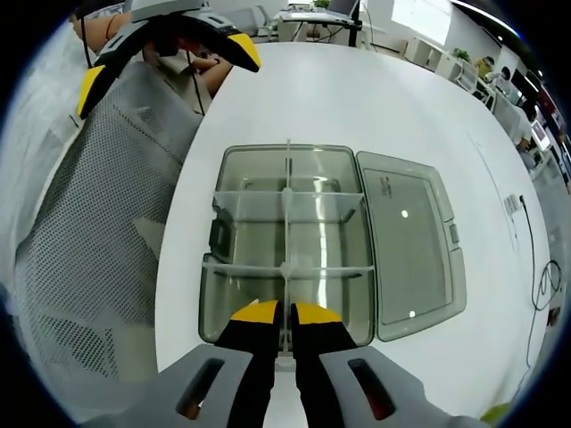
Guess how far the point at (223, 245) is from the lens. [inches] The camera is 5.7 inches from the point at (223, 245).
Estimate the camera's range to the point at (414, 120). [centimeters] Around 25.3 centimeters.
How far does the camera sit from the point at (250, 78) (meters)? It's 0.312 meters away.
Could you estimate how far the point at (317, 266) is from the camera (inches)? Approximately 6.4 inches.
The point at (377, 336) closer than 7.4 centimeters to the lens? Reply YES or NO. NO
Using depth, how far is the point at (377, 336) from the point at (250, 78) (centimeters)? I get 45.1 centimeters.
